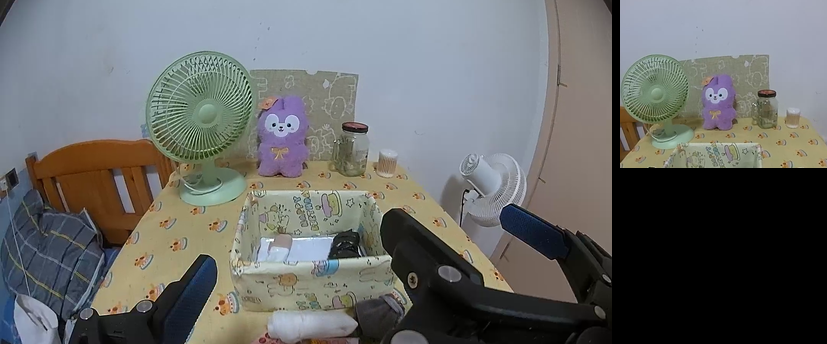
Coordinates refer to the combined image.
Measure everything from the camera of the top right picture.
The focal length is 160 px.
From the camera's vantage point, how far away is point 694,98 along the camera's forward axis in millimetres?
735

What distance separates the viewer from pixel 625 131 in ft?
2.552

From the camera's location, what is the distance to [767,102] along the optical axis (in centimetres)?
59.1

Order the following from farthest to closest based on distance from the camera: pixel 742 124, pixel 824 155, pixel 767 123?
1. pixel 742 124
2. pixel 767 123
3. pixel 824 155

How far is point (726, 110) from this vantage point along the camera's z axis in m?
0.624

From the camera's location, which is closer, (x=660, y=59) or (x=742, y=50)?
(x=660, y=59)

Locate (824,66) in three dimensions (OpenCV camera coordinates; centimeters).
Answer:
(45.9, -10.7, 64.6)

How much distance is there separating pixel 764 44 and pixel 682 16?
370 mm

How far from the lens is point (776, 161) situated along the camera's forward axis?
0.401m

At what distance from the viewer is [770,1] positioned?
0.619 meters

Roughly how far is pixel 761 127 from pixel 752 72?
23.6 cm

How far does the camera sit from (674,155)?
0.324 m

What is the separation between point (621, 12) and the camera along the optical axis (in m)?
0.671

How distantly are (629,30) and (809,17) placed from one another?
2.717ft

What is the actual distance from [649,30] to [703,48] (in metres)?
0.276

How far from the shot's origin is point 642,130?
78.5 cm

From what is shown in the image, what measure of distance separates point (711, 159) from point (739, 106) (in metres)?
0.389

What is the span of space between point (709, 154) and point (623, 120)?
25.83 inches

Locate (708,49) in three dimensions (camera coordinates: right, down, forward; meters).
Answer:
(-0.064, -0.150, 0.686)

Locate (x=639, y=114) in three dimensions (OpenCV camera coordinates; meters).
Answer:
(-0.255, 0.081, 0.442)

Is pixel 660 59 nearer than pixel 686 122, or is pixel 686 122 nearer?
pixel 660 59

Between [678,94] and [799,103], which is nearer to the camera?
[678,94]

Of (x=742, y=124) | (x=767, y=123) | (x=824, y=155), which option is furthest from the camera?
(x=742, y=124)
